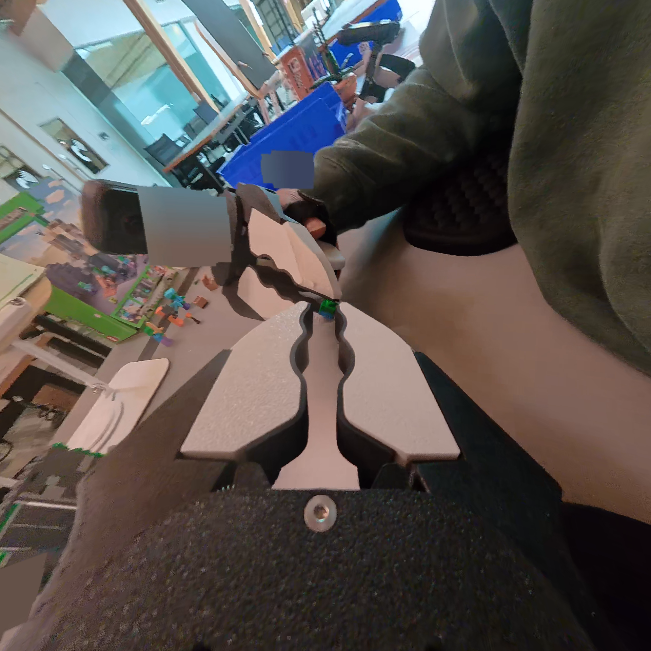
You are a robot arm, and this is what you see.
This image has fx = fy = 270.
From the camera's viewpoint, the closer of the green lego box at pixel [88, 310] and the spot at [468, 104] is the spot at [468, 104].
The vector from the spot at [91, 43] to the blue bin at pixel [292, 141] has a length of 6.60 m.
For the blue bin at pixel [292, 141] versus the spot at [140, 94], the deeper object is the spot at [140, 94].
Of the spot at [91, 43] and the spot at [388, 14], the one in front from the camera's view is the spot at [388, 14].
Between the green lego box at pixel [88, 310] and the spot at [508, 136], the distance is 0.68 m.
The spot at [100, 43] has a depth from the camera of 4.44 m.
